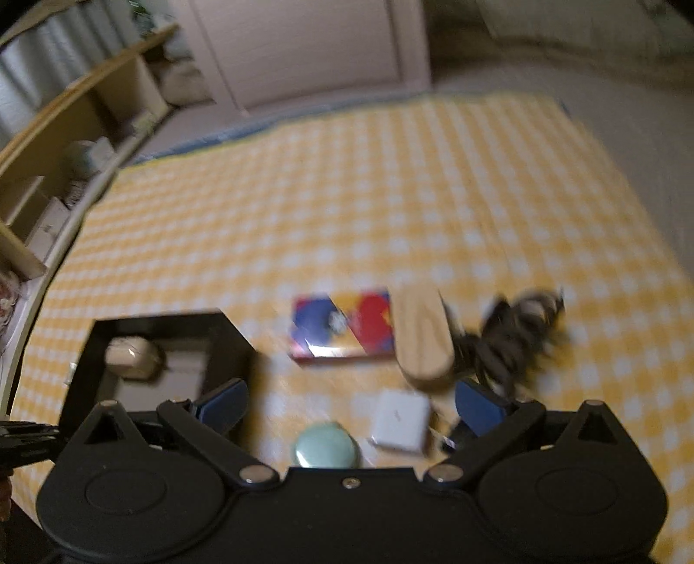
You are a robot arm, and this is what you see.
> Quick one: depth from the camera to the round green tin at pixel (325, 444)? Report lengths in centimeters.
23.6 centimeters
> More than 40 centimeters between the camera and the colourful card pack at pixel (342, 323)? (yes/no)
no
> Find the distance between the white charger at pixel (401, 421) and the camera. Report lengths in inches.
8.8 inches
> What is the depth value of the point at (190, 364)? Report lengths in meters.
0.309 meters
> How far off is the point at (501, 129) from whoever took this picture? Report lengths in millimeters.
416 millimeters
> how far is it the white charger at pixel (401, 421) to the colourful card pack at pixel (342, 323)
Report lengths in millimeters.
101 millimeters
